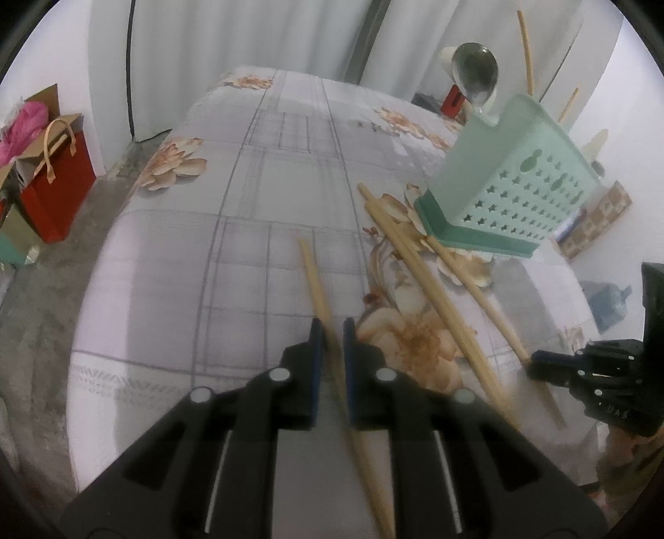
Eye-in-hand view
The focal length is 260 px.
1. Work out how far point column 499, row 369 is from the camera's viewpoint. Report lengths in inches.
6 in.
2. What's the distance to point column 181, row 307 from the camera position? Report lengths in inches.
Its depth is about 4 in.
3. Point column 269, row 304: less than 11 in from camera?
yep
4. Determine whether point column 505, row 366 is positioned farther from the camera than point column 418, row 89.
nope
